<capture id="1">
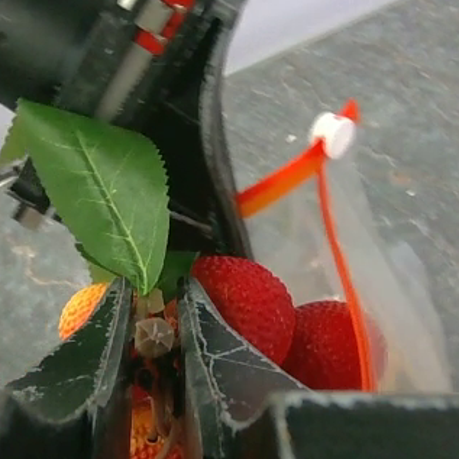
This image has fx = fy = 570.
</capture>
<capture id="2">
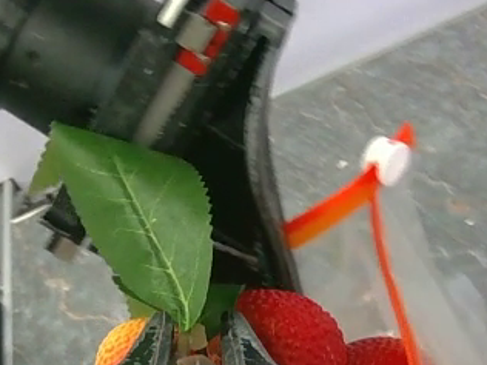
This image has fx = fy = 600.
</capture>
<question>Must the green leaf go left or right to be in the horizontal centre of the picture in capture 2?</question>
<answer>right</answer>
